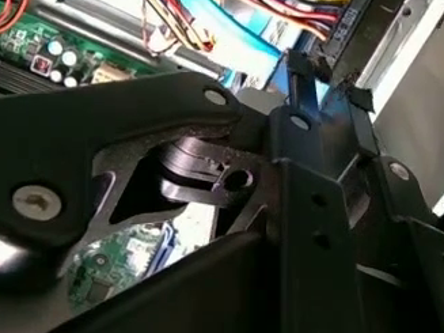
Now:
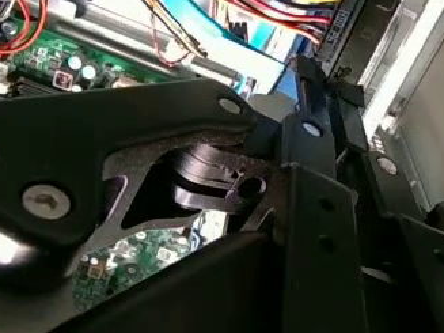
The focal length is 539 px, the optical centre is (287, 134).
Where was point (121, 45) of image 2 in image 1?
[103, 32]
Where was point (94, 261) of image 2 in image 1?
hidden
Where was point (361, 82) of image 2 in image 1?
[360, 81]
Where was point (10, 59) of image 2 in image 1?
out of view
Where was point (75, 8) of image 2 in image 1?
out of view
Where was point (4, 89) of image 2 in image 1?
out of view
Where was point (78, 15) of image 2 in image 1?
out of view
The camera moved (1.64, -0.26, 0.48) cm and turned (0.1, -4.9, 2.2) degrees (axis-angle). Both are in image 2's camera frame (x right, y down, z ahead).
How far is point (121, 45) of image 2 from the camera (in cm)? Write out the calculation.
Same point in image 1: (103, 32)
Lens distortion: small
With the camera's turn undone = (103, 32) rotated by (-0.1, 4.9, -2.2) degrees = (150, 42)
Disparity in x = 150 - 121 = 29 px
Pixels from centre = 150 - 287 = -137 px
Depth = (focal length × move right - pixels from centre × move ahead) / disparity = (539 × 1.64 - (-137) × 0.48) / 29 = (883.96 - (-65.76)) / 29 = 949.72 / 29 = 32.7 cm
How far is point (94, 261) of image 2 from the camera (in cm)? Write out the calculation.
Same point in image 1: hidden, so can't triangulate
Estimated depth ≈ 39.5 cm
